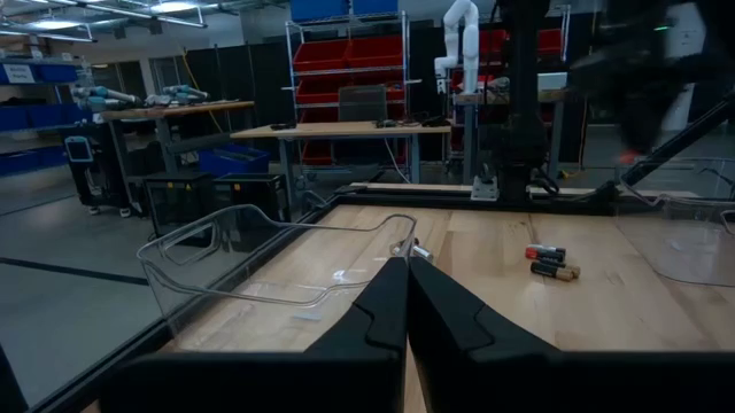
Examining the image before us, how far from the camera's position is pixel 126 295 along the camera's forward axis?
6.975ft

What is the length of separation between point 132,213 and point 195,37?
2670 mm

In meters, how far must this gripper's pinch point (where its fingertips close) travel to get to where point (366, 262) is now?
0.45

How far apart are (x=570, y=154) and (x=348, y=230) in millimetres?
3876

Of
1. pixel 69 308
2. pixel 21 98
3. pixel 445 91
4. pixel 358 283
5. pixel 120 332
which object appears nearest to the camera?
pixel 358 283

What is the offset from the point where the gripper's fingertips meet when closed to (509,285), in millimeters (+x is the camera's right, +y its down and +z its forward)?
(166, 76, 360)

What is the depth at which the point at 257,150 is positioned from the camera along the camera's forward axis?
361.8 centimetres

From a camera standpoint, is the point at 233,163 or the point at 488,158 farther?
the point at 233,163

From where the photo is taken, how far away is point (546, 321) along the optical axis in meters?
0.40

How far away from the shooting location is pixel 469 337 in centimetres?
6.1

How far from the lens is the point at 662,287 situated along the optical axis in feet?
1.46

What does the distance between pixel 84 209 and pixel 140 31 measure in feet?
8.22

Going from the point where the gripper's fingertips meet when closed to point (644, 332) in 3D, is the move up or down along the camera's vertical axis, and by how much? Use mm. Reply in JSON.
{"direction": "down", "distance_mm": 104}

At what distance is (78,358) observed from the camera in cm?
161.6

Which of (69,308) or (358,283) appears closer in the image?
(358,283)

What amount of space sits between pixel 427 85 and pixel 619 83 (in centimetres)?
333.9

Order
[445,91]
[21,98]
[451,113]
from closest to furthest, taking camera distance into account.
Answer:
[445,91], [451,113], [21,98]

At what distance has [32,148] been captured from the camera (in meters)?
4.03

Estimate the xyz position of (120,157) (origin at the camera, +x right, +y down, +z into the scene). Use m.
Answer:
(-2.240, -0.469, 3.304)

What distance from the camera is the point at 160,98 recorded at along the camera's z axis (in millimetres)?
3466

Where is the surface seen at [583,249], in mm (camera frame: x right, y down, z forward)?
(321, 59, 555)

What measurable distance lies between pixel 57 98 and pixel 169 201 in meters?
2.90

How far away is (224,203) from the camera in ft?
8.63

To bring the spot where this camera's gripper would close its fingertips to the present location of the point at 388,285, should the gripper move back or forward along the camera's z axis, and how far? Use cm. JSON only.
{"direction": "back", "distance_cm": 2.6}

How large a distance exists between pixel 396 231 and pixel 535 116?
323 millimetres

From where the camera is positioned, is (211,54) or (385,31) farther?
(211,54)

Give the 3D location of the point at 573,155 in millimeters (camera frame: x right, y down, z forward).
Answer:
(2127, -570, 3862)
